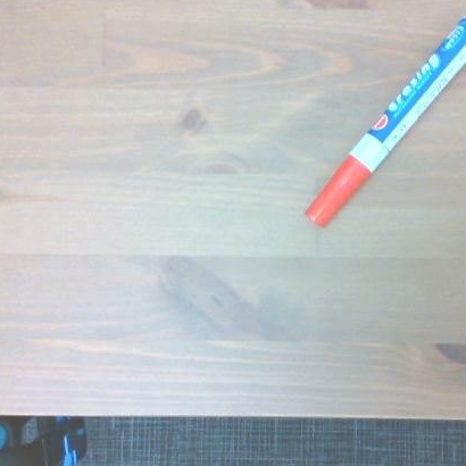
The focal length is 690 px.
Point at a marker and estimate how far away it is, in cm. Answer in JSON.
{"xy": [398, 121], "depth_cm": 35.5}
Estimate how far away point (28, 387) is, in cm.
36.7
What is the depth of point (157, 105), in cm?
37.4
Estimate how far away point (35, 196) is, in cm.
37.2
